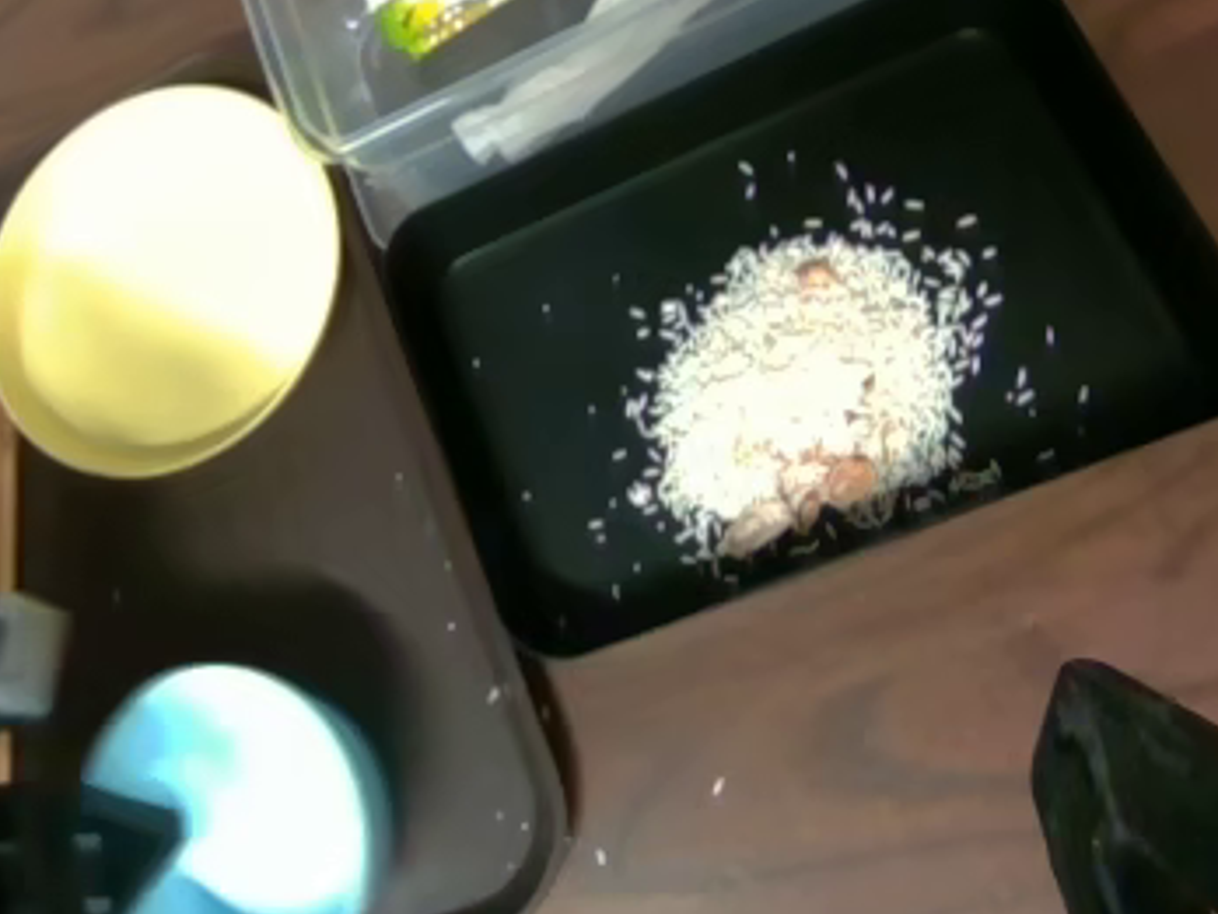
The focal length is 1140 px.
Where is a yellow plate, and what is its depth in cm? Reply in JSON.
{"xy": [166, 257], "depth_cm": 53.9}
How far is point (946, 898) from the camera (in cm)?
37.7
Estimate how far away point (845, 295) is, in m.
0.436
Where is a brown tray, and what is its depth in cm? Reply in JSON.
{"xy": [281, 562], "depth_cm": 48.2}
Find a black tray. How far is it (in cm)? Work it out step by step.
Pixel: (943, 89)
Opposite edges: (438, 431), (1159, 161)
Size in the image = √((1159 - 438)² + (431 - 161)²) = 770 px
Actual size ≈ 28.0 cm
Distance = focal length × actual size / size in the image = 1140 × 28.0 / 770 = 41.5 cm
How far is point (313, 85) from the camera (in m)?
0.446
